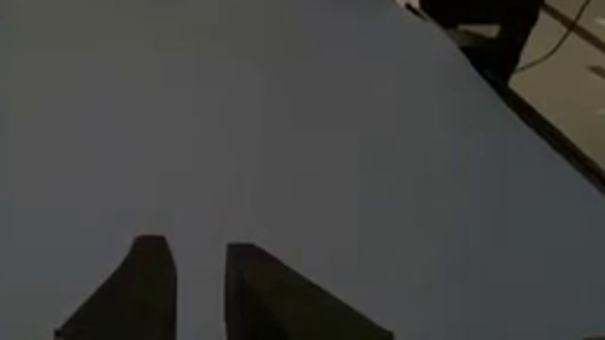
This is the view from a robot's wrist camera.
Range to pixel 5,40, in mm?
About 425 millimeters.
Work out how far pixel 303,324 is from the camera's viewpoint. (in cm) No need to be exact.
I'd estimate 8 centimeters.
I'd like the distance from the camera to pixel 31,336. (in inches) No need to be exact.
I'd say 10 inches.
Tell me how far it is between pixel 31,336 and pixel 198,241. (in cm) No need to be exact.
About 9 centimeters.
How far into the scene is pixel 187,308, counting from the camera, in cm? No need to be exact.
29 centimeters or so.
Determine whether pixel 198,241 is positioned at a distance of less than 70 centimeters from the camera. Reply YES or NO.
YES
